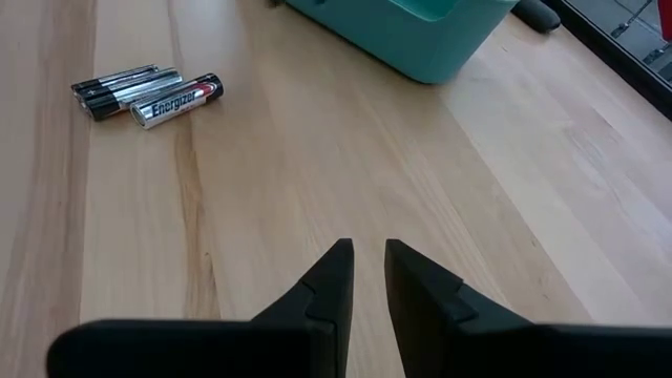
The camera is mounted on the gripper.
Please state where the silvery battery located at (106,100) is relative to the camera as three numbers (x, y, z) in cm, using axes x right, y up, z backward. -11.8, 4.6, -17.1
